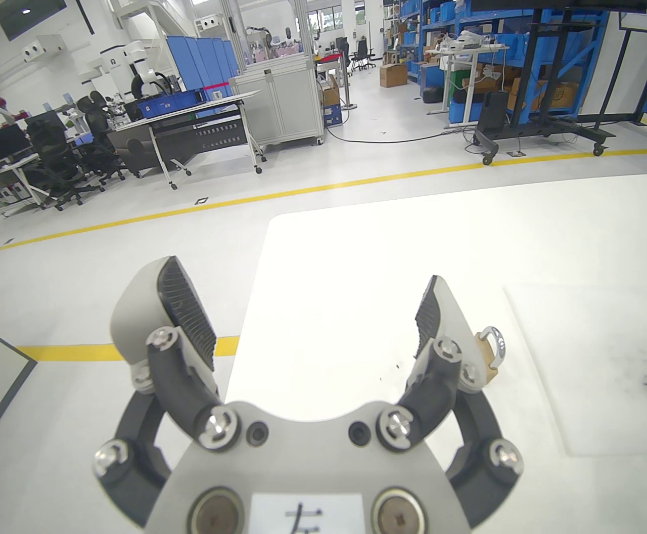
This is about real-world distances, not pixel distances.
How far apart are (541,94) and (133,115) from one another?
422.6cm

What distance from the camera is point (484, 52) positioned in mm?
2068

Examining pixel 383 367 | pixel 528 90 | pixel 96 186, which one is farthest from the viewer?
pixel 96 186

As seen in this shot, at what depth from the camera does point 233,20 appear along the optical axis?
97.83 inches

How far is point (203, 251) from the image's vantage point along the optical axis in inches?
71.21

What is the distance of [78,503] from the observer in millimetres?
776

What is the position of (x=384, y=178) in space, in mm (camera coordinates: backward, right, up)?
(-2150, 627, 791)

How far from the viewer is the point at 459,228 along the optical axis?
413 mm

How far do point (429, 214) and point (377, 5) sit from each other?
7846 millimetres

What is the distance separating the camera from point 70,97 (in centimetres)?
333.8

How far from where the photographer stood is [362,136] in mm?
3019

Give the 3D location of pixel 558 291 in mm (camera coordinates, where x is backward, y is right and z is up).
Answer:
(-299, 320, -32)

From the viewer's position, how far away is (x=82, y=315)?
151.9 cm

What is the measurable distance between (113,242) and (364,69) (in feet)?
23.29

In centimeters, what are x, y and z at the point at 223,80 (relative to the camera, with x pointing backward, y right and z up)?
(-302.8, -118.3, 241.6)

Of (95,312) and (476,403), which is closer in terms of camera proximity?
(476,403)

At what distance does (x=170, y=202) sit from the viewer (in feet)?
8.58

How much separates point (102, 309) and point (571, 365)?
83.87 inches

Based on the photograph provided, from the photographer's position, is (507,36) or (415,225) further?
(507,36)

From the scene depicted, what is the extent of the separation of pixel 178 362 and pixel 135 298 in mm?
34

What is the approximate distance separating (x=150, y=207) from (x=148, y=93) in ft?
4.33

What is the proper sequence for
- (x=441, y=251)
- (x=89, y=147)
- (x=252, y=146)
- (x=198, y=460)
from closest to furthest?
(x=198, y=460), (x=441, y=251), (x=252, y=146), (x=89, y=147)

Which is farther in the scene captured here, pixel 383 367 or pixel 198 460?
pixel 383 367
